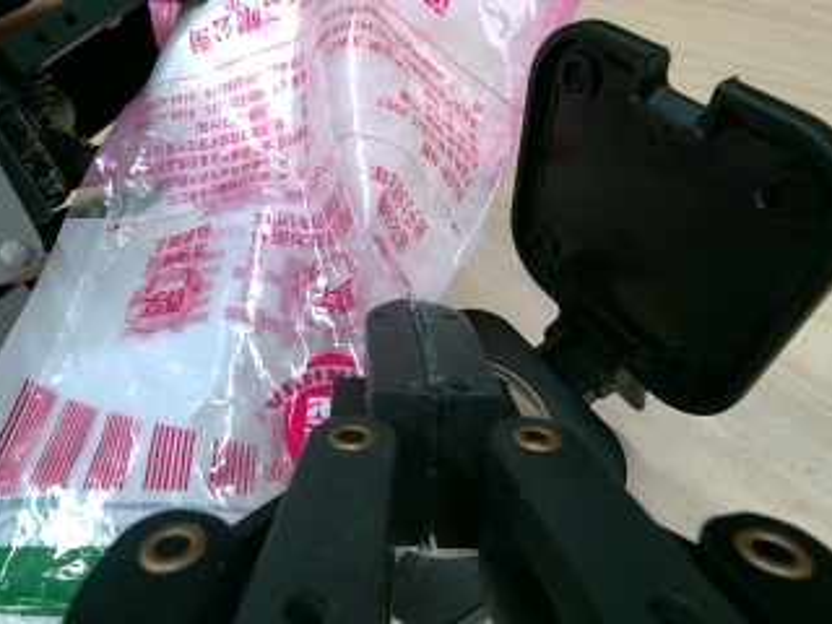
Q1. Which half of the frame is the worse place to drop a tool that must not touch the black squarish lid at [682, 206], right or left?
A) left
B) right
A1. B

Q2. Is the part of the bag at [243, 284] lost if only the left half of the frame is kept?
A) yes
B) no
A2. B

